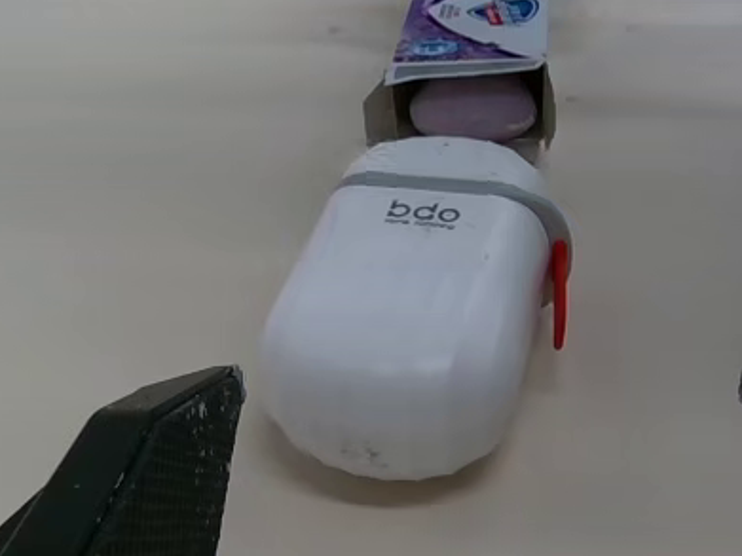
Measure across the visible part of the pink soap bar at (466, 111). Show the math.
Real span ≈ 4.7 cm
Edges: (410, 116), (535, 107)
Span in the image = √((535 - 410)² + (116 - 107)²) = 125 px
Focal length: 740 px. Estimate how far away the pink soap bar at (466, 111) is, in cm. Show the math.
Depth = focal length · real span / span in the image = 740 · 4.7 / 125 = 27.8 cm
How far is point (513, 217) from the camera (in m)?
0.190
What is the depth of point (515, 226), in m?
0.189
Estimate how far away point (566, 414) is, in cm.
19.0
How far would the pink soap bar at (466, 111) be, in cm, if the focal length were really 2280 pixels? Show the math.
Depth = focal length · real span / span in the image = 2280 · 4.7 / 125 = 85.7 cm
